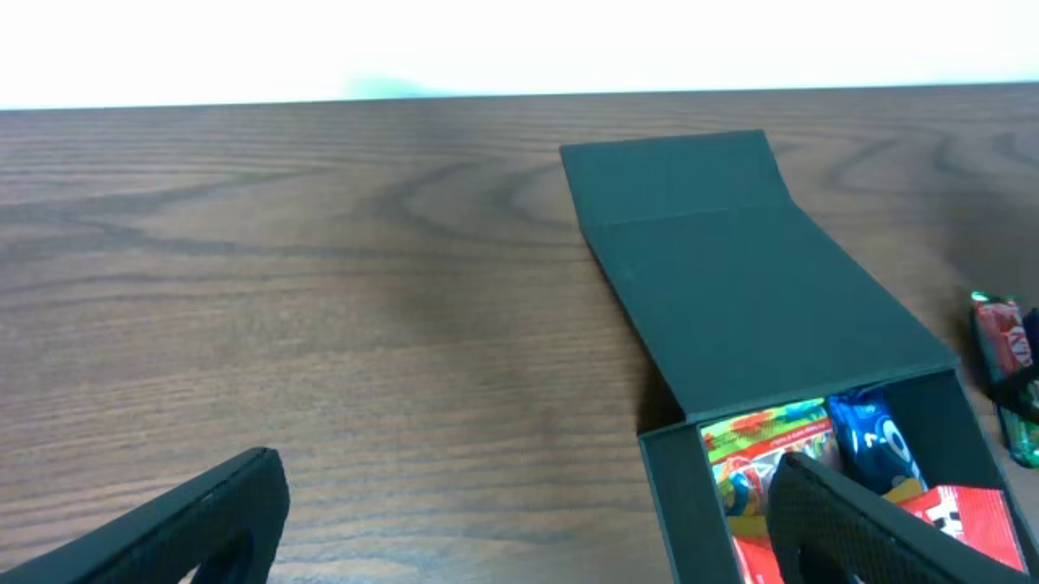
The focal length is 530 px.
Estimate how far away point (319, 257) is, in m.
0.38
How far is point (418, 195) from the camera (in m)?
0.41
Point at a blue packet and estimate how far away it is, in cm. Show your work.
Position in the image: (874, 448)
Endpoints: (844, 459), (898, 431)
Apparent size = sqrt((898 - 844)^2 + (459 - 431)^2) = 61 px
Actual size: about 3.9 cm
Depth = focal length * actual size / apparent size = 530 * 3.9 / 61 = 33.9 cm
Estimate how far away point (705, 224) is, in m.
0.43
